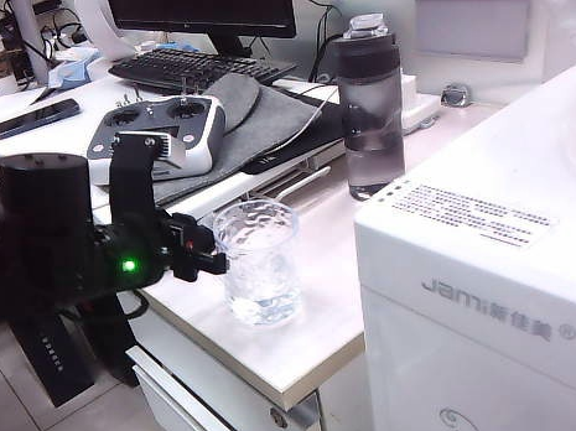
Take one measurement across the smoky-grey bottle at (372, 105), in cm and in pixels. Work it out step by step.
Actual size ≈ 6.4 cm
Opposite edges: (344, 109), (400, 103)
Size in pixels = √((400 − 344)² + (109 − 103)²) = 56 px
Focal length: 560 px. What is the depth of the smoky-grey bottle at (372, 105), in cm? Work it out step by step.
Distance from the camera = focal length × actual size / size in pixels = 560 × 6.4 / 56 = 64.0 cm
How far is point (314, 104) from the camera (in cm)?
81.7
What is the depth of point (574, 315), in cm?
20.8
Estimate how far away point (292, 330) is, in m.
0.536
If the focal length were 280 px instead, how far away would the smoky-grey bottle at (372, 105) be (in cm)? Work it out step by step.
Distance from the camera = focal length × actual size / size in pixels = 280 × 6.4 / 56 = 32.0 cm
